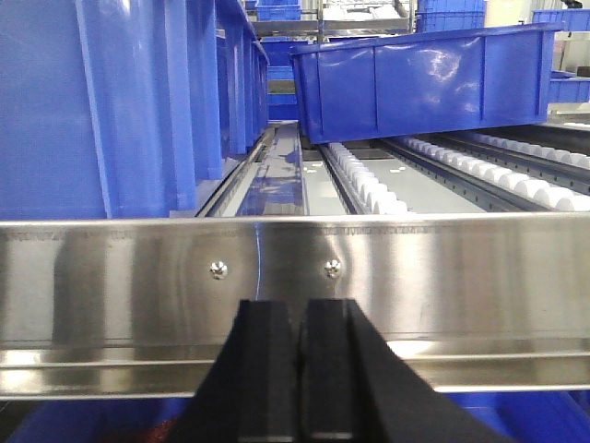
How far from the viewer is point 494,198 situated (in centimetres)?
46.7

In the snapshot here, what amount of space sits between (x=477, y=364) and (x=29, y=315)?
22.8 centimetres

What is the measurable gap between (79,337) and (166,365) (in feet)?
0.148

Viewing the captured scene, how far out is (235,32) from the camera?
1.679ft

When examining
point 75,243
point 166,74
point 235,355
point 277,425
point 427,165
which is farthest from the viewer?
point 427,165

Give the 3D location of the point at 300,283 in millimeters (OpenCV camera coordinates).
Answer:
(3, 39, 228)

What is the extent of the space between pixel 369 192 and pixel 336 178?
0.434 ft

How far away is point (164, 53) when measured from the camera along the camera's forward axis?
9.64 inches

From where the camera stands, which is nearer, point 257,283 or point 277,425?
point 277,425

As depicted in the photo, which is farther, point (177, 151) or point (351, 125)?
point (351, 125)

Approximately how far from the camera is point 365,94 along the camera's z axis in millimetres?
816

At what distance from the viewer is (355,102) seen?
821mm

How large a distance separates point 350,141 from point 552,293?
690 millimetres

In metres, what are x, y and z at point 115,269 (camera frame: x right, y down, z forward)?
(-0.086, 0.031, 0.221)

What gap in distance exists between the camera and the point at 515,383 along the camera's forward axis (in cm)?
24.2

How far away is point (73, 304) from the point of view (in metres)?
0.226

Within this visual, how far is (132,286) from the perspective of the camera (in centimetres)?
22.3

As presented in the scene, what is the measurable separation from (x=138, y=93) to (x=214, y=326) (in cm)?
12.3

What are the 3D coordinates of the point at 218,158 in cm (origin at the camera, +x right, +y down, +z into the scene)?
(-6.1, -3.9, 37.1)

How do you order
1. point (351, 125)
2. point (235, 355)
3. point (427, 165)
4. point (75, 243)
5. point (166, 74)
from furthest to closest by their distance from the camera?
point (351, 125) > point (427, 165) > point (166, 74) > point (75, 243) > point (235, 355)

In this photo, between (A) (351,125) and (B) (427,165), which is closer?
(B) (427,165)

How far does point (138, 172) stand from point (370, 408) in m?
0.199

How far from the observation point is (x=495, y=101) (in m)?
0.813
